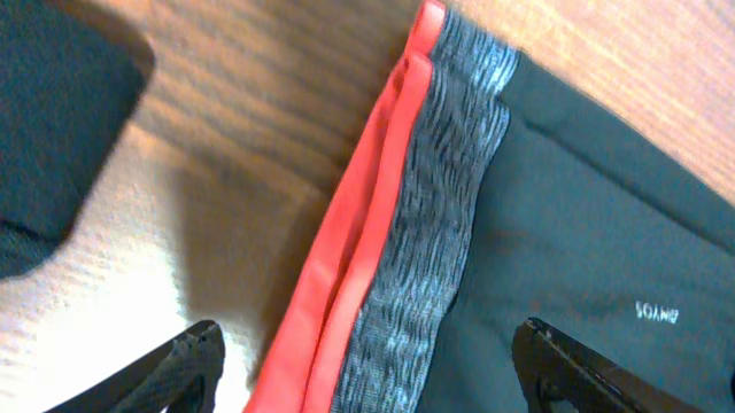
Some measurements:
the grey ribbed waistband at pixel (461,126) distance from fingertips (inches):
3.9
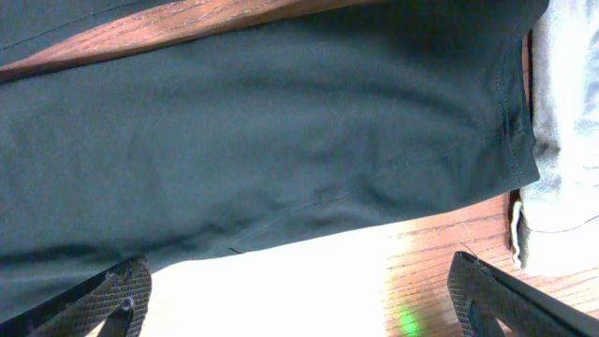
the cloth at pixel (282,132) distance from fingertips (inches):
4.1
